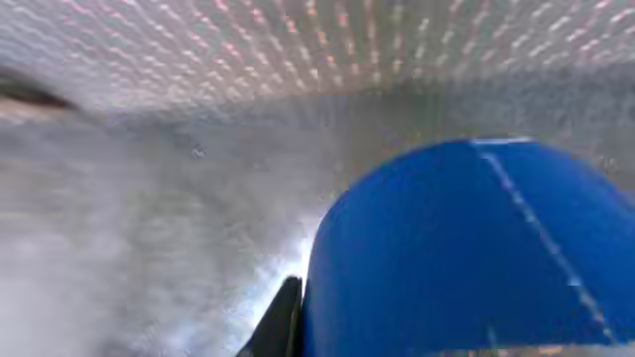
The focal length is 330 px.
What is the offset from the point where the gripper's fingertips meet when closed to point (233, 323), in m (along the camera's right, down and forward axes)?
(-0.063, 0.078, 0.147)

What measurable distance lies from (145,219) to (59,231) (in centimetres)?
9.5

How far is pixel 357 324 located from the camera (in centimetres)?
5.5

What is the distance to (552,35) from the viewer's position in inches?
6.37

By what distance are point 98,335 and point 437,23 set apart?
0.344 m

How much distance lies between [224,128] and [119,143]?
4.01 inches

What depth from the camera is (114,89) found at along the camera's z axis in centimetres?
24.9

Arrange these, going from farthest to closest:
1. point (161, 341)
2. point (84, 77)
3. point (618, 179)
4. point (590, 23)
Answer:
point (161, 341) > point (84, 77) > point (618, 179) > point (590, 23)

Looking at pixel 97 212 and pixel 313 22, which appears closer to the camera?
pixel 313 22

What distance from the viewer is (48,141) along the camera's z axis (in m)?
0.301

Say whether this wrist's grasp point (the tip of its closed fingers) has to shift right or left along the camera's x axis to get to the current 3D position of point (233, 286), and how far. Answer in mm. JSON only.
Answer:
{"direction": "left", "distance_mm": 63}

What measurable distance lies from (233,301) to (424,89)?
0.208 m

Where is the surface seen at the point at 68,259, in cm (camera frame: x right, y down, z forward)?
(-22.1, 7.0, 28.9)

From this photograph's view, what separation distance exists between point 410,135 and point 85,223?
11.22 inches

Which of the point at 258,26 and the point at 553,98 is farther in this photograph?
the point at 553,98

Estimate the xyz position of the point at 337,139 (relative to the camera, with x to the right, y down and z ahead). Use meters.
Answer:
(0.016, -0.031, 0.235)

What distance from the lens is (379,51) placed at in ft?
0.597

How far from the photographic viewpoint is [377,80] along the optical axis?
0.219m

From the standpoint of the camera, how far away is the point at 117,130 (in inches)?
11.11

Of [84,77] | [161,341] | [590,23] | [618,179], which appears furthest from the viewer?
[161,341]

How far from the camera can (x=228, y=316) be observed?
24.8cm

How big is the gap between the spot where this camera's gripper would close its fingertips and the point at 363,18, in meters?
0.123

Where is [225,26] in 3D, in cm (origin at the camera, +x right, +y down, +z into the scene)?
(-4.6, -8.0, 16.5)

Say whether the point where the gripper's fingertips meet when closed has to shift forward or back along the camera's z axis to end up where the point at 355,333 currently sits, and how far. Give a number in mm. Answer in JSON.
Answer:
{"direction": "back", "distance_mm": 45}

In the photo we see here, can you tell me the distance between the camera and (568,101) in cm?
19.8

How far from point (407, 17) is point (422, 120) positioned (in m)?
0.083

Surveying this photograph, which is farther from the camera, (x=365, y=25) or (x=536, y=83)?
(x=536, y=83)
